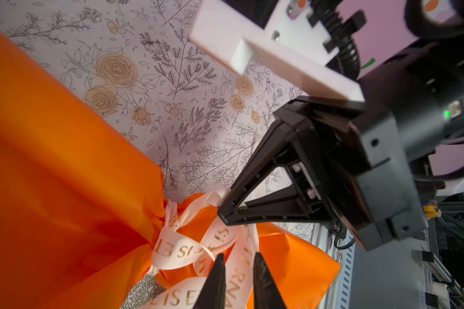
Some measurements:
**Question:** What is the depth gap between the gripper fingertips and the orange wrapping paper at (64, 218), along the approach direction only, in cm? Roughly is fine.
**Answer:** 4 centimetres

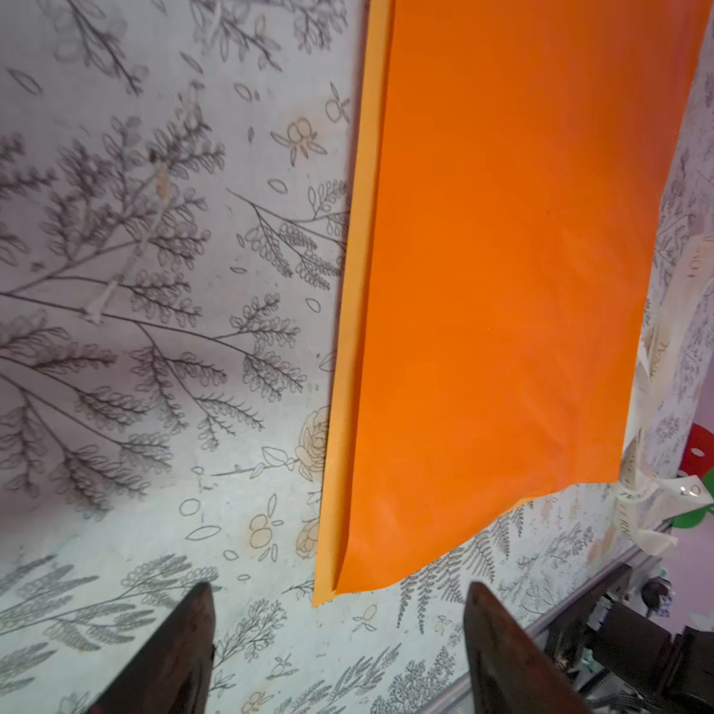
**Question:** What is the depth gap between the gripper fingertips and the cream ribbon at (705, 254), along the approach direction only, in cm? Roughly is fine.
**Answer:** 29 centimetres

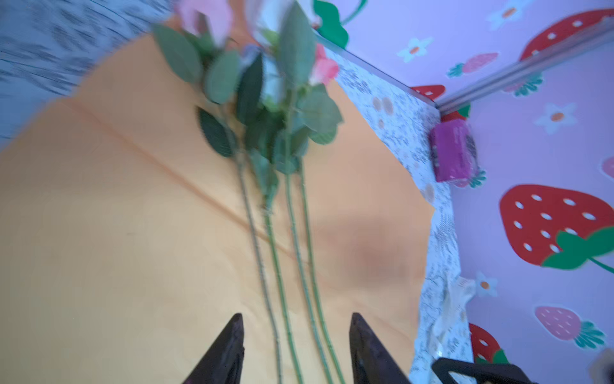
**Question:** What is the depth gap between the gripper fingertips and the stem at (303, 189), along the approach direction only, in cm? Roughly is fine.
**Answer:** 21 centimetres

